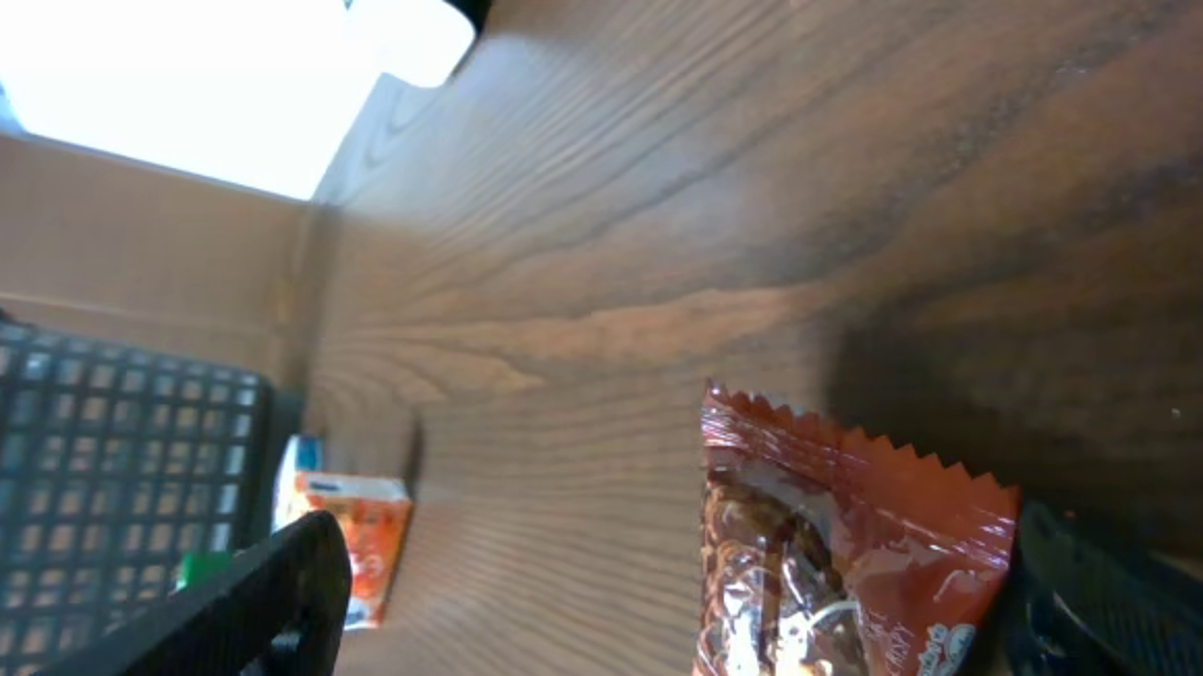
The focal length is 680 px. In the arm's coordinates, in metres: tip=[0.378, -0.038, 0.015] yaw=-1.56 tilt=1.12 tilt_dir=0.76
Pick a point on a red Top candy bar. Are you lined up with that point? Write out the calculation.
Red Top candy bar: pixel (855, 560)
Spot straight below the gripper: (729, 554)
Error right in the picture ~ 0.017 m
Error up in the picture ~ 0.000 m
Picture right, in the arm's axes = (cos(yaw), sin(yaw)) = (cos(-1.56), sin(-1.56)) = (0.011, -1.000)
Picture up, in the arm's axes = (-sin(yaw), cos(yaw)) = (1.000, 0.011)
Move = error right * picture right + error up * picture up = 0.017 * (0.011, -1.000) + 0.000 * (1.000, 0.011) = (0.000, -0.017) m
Target = tip + move = (0.378, -0.038) + (0.000, -0.017) = (0.378, -0.055) m
Length of the move = sqrt(0.000**2 + (-0.017)**2) = 0.017 m
Lined up (within 0.02 m)? 0.017 < 0.02, so yes
